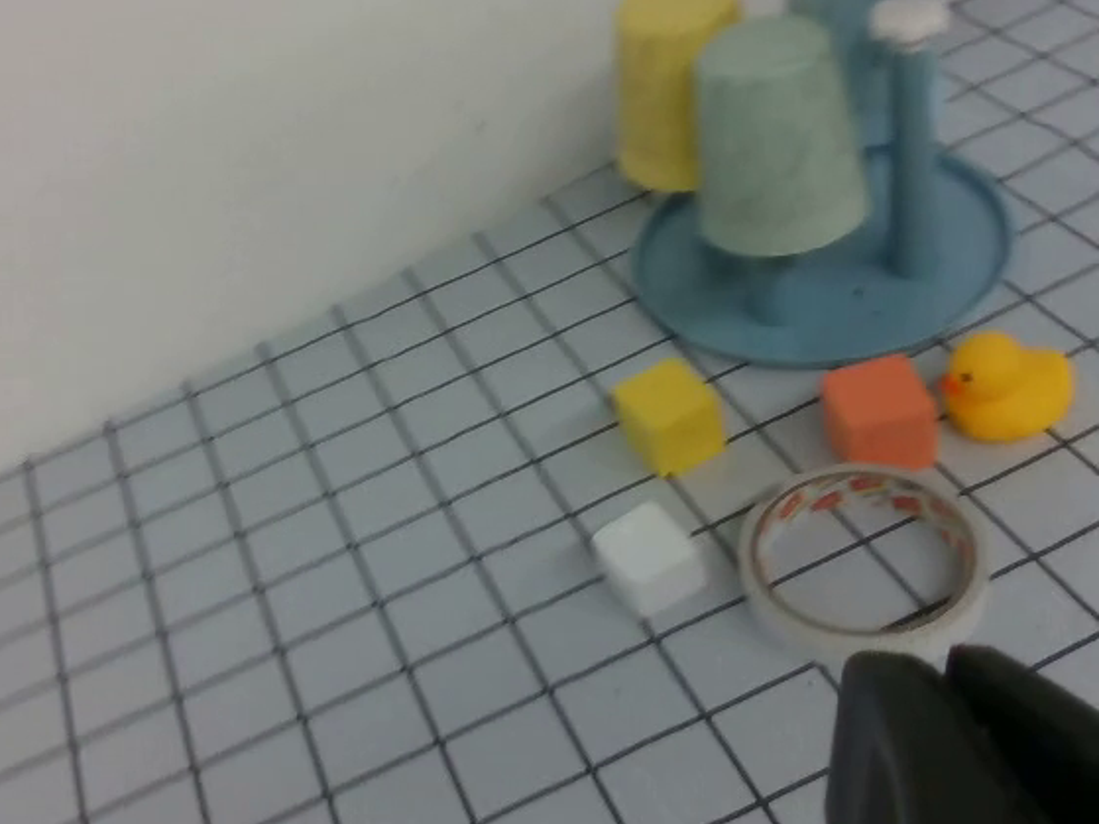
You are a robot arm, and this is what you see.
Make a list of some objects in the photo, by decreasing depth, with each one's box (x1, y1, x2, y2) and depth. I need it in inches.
1. yellow cube: [613, 358, 725, 476], 20.3 in
2. green cup: [696, 16, 871, 258], 20.0 in
3. yellow rubber duck: [942, 332, 1075, 442], 19.3 in
4. orange cube: [822, 354, 938, 468], 19.2 in
5. white cube: [594, 501, 708, 618], 18.6 in
6. white ring: [739, 464, 989, 663], 17.1 in

